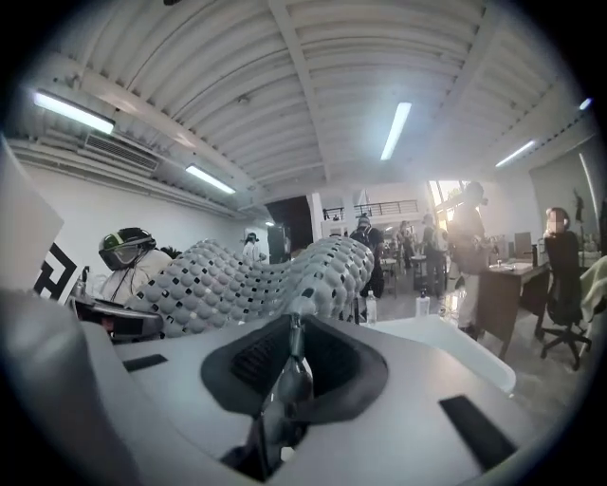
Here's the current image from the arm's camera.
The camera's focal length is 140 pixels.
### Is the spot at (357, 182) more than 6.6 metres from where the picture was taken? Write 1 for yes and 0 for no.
0

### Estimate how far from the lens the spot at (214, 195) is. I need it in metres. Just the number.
3.141

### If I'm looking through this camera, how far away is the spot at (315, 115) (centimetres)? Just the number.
136.2

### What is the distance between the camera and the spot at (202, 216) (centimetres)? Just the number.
322.4

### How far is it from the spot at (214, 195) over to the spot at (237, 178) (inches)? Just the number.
41.7

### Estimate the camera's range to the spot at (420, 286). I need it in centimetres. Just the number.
252.1

